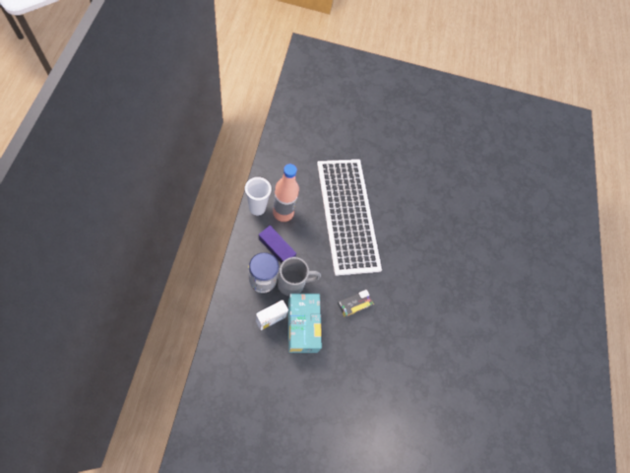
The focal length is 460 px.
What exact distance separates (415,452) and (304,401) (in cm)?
29.5

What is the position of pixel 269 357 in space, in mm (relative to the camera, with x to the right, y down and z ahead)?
(-115, 302, 1153)

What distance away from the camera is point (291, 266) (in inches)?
47.75

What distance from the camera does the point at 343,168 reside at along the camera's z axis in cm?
138.3

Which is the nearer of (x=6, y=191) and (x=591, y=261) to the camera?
(x=6, y=191)

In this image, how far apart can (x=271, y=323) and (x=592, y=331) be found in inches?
35.69

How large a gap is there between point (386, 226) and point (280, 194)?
35.1 centimetres

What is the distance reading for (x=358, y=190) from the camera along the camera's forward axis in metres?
1.360

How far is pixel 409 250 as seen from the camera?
132.4 cm

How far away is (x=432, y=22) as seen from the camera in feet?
8.602

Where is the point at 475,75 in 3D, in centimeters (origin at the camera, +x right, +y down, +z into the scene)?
(87.6, -87.6, 250.3)

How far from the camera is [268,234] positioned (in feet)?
4.088

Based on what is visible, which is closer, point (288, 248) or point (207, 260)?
point (288, 248)

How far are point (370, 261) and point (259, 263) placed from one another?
12.86 inches

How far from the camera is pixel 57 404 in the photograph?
1.084 meters

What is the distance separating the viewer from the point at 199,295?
1824 mm

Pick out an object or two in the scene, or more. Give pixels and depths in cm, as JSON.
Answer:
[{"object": "cup", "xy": [257, 191], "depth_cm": 127.4}, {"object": "box", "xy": [271, 315], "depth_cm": 111.5}, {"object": "bottle", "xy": [285, 194], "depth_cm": 117.0}]

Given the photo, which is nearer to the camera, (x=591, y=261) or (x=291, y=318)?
(x=291, y=318)
